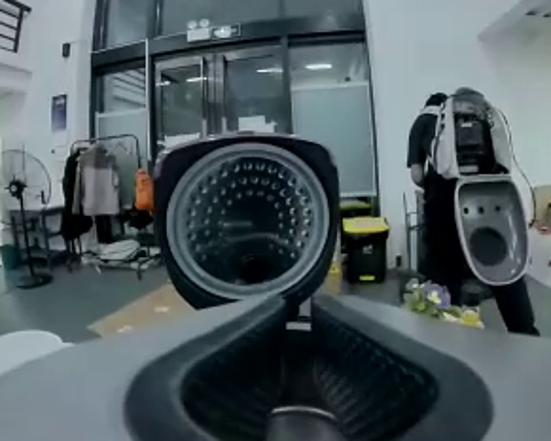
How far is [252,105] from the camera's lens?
114.96 inches

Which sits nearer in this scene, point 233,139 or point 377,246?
point 233,139

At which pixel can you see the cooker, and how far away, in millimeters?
[247,214], 404 millimeters

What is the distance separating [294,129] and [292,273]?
107.01 inches

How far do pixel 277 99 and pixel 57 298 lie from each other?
9.726ft

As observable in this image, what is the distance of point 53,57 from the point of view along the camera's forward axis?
9.265 feet

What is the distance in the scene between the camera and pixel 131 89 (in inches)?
123.22

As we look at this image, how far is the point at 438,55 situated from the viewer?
2.238m

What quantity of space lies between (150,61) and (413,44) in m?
2.962

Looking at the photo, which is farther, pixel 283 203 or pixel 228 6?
pixel 228 6

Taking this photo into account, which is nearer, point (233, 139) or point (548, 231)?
point (233, 139)

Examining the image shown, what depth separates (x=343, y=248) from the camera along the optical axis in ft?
8.407

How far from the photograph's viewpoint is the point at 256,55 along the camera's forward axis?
2.781m

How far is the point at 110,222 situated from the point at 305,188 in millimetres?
3977

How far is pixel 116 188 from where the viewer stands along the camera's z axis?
10.200ft

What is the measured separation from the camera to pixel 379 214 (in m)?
2.937

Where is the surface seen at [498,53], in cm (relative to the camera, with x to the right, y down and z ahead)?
(230.4, -160.7, 209.5)

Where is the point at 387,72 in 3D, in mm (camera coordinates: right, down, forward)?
(1084, -1400, 2377)
